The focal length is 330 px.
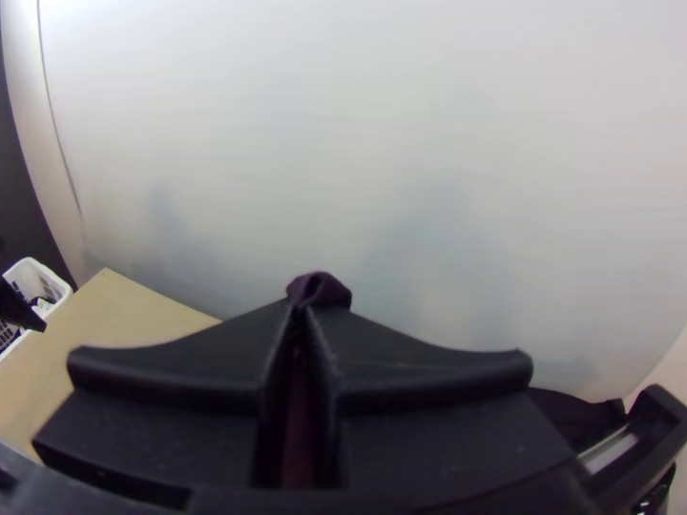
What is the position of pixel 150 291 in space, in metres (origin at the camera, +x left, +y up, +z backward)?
(0.461, -0.094, -0.693)

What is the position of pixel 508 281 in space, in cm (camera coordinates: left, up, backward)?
(-29.3, -5.0, -53.1)

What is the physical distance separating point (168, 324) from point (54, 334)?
1.033ft

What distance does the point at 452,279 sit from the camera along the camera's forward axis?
564mm

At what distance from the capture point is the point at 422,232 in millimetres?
531

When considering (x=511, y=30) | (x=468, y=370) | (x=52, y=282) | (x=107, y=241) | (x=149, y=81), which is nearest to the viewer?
(x=468, y=370)

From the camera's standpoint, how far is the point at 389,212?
1.736ft

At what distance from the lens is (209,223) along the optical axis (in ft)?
2.221

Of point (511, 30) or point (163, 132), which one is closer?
point (511, 30)

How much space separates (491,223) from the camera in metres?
0.483

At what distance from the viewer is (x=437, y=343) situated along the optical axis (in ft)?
2.183

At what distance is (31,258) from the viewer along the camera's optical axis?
0.724 metres

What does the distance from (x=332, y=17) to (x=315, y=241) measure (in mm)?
391

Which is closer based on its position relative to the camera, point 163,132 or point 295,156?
point 295,156

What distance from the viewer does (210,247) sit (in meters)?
0.720

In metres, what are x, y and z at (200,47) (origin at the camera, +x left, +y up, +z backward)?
(0.242, 0.365, -0.445)

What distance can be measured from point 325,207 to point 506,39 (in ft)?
1.306

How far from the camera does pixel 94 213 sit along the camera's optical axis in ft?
2.801

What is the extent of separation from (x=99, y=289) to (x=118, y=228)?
0.246 metres

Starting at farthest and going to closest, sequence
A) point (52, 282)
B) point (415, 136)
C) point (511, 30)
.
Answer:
point (52, 282), point (415, 136), point (511, 30)

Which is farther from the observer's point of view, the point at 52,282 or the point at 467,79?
the point at 52,282

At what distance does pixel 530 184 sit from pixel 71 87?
1116 millimetres

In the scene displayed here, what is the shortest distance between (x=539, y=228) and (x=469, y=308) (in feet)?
0.671
